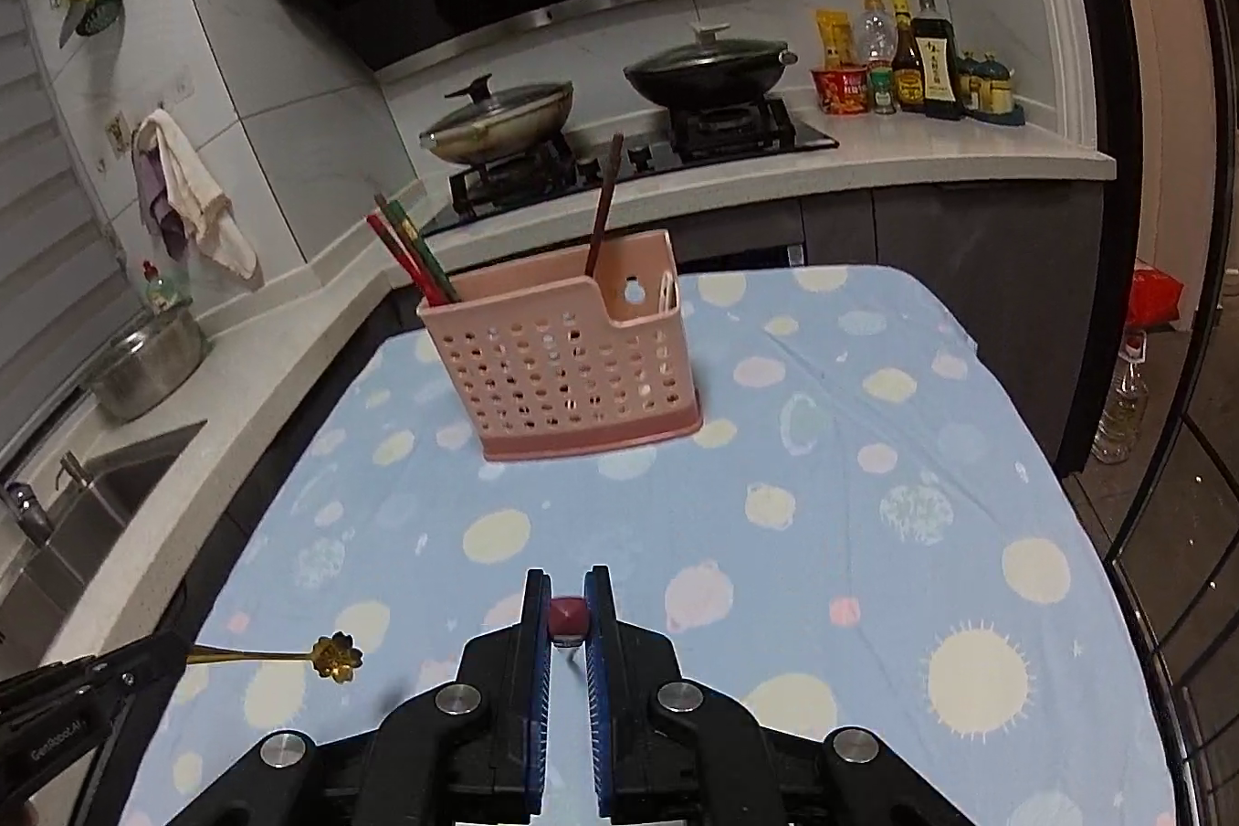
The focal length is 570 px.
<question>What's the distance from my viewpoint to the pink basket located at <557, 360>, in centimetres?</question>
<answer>The pink basket located at <557, 360> sits about 40.4 centimetres away.</answer>
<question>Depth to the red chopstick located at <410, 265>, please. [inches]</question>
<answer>I'd say 16.1 inches.</answer>
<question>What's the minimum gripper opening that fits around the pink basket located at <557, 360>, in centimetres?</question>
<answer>17.9 centimetres</answer>
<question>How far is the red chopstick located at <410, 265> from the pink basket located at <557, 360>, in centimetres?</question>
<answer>It comes to 13.8 centimetres.</answer>
